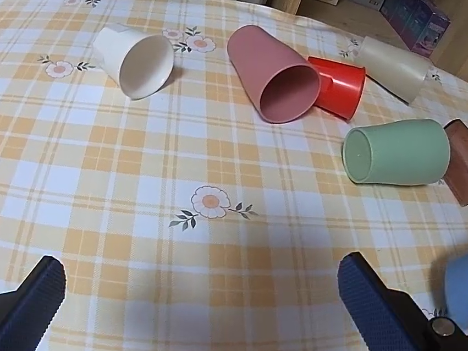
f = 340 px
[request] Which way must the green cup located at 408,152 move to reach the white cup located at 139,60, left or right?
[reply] Left
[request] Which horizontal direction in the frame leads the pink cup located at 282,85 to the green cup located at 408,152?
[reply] Right
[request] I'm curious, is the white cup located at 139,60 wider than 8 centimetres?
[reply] No
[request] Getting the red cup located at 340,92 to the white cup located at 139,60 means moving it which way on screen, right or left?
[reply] Left
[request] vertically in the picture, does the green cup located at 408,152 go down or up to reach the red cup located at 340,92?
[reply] Up
